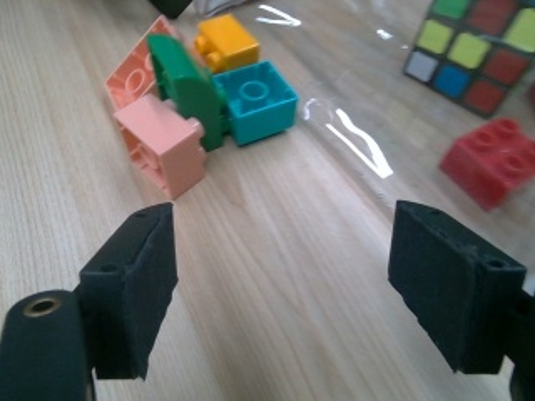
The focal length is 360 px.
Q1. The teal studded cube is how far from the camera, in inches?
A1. 6.7 inches from the camera.

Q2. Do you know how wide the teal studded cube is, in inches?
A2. 1.3 inches or so.

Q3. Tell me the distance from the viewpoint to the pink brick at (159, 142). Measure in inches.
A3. 5.5 inches from the camera.

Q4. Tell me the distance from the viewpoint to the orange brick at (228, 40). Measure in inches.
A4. Roughly 7.0 inches from the viewpoint.

